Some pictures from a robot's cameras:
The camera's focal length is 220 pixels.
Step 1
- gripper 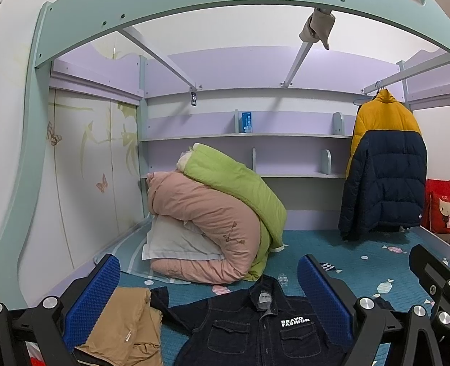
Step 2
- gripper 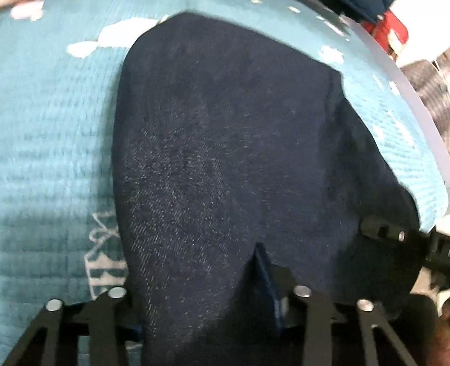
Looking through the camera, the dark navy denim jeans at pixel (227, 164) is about 15.0 cm away.
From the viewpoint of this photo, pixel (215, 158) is 14.6 cm away.
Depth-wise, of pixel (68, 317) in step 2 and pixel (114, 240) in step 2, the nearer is pixel (68, 317) in step 2.
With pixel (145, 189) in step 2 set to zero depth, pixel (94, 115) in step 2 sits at 4.0 cm.
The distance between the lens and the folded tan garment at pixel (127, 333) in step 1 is 39.9 cm.
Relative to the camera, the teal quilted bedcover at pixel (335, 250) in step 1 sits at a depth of 107.6 cm.
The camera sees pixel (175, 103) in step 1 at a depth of 136.1 cm.
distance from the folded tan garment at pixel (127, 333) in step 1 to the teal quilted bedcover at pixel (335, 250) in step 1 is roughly 108.8 cm
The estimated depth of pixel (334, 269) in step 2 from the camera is 15.9 cm.
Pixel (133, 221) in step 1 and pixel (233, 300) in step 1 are 86.3 cm apart.
